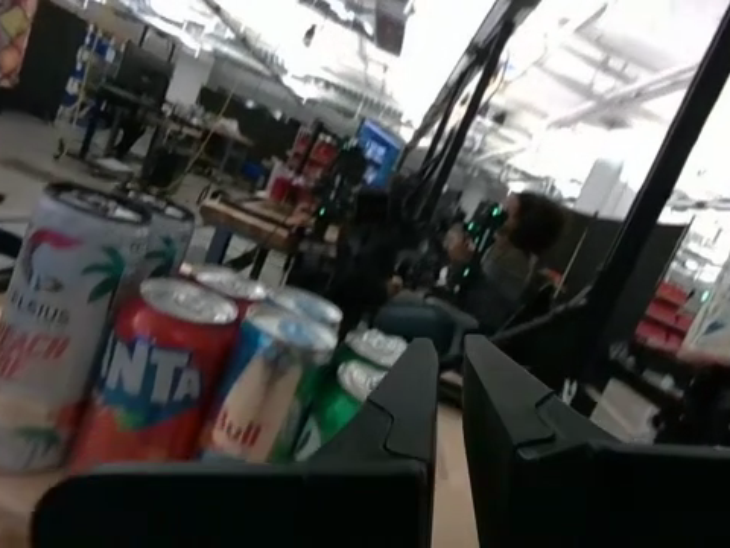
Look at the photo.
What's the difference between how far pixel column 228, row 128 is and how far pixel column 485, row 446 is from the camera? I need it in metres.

5.3

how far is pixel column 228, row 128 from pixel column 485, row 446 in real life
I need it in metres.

5.7

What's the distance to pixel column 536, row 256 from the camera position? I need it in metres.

2.2

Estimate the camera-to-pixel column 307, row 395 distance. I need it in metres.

0.3

